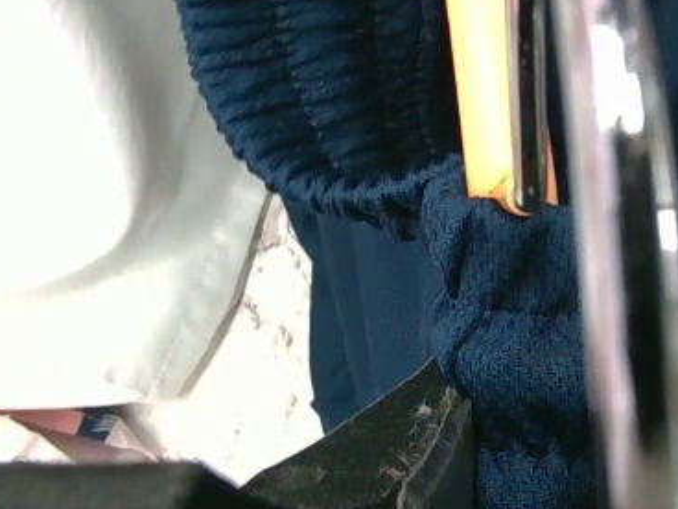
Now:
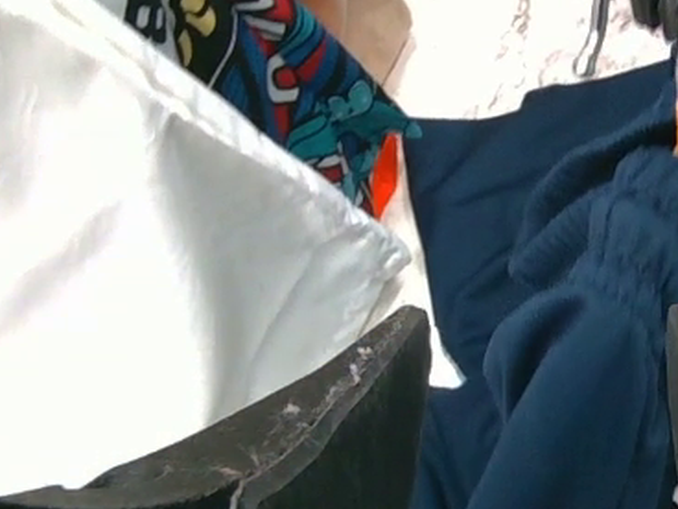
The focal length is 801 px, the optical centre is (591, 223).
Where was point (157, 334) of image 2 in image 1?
[55, 110]
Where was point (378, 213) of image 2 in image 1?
out of view
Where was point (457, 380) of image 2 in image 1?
hidden
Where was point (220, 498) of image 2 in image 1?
on the gripper
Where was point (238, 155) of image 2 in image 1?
out of view
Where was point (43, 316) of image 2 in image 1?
out of view
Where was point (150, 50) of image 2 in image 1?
out of view
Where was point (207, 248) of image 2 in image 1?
[101, 4]
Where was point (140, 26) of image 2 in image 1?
out of view
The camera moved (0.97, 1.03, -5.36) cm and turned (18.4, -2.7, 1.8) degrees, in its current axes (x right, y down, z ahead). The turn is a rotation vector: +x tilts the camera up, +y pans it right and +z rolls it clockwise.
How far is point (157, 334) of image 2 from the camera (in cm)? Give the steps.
Same point in image 1: (55, 110)
Lens distortion: too large to triangulate
Depth ≈ 34.1 cm
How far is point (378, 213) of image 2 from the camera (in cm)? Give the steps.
Same point in image 1: out of view, so can't triangulate
Depth ≈ 52.4 cm
